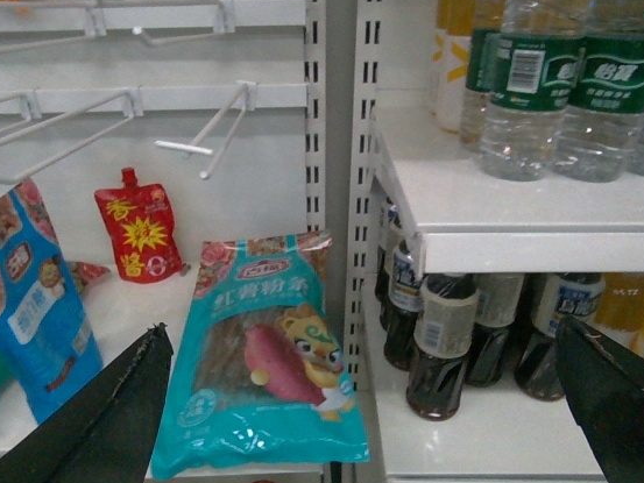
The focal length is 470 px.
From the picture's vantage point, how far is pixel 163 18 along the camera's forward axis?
0.545 metres

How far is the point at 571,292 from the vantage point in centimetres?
49.3

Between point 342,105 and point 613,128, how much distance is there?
36.4 cm

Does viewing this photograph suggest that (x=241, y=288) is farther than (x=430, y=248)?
Yes

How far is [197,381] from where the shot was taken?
0.497m

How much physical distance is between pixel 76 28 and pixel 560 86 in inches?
20.46

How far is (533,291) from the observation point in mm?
540

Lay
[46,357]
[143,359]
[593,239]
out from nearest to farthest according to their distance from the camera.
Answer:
[143,359]
[593,239]
[46,357]

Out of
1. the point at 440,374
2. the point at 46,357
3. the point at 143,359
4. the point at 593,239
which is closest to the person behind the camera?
the point at 143,359

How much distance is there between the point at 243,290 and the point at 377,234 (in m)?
0.248

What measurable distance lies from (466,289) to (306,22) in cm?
36.6

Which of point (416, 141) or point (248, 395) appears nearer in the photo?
point (248, 395)

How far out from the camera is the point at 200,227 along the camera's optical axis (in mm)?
724

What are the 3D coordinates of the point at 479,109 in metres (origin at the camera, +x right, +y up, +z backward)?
(0.152, 0.128, -0.453)

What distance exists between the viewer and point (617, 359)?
8.4cm

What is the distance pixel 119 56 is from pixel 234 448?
0.486 metres

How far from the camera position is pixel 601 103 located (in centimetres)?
37.7

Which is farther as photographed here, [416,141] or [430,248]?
[416,141]

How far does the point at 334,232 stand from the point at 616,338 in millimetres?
414

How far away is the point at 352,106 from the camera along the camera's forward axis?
67.0 cm

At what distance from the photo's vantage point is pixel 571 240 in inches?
13.25

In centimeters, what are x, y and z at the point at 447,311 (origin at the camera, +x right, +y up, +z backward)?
(12.5, -7.0, -46.9)

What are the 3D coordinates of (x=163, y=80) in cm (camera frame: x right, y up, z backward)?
(-20.6, 20.9, -60.3)
